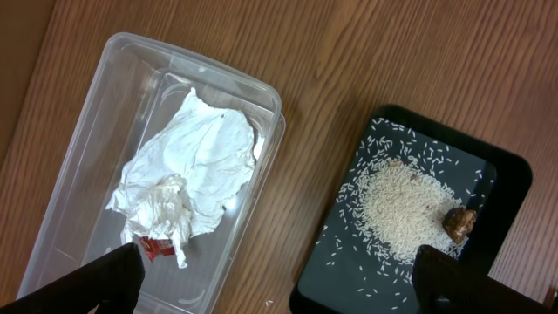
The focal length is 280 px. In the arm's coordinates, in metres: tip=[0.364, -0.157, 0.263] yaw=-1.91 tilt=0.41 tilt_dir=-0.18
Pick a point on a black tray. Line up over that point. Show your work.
Black tray: at (326, 293)
Where the gripper would land: (291, 178)
Gap right in the picture ≈ 0.047 m
Gap up in the picture ≈ -0.148 m
Picture right, in the arm's axes = (cos(yaw), sin(yaw)) = (cos(-1.91), sin(-1.91)) = (-0.333, -0.943)
Picture up, in the arm's axes = (-sin(yaw), cos(yaw)) = (0.943, -0.333)
Move = gap right × picture right + gap up × picture up = 0.047 × (-0.333, -0.943) + (-0.148) × (0.943, -0.333) = (-0.155, 0.005) m
Target = tip + move = (0.364, -0.157) + (-0.155, 0.005) = (0.209, -0.152) m
Distance to move = √((-0.155)² + 0.005²) = 0.155 m
Lined up already (within 0.02 m)? 0.155 ≥ 0.02, so no
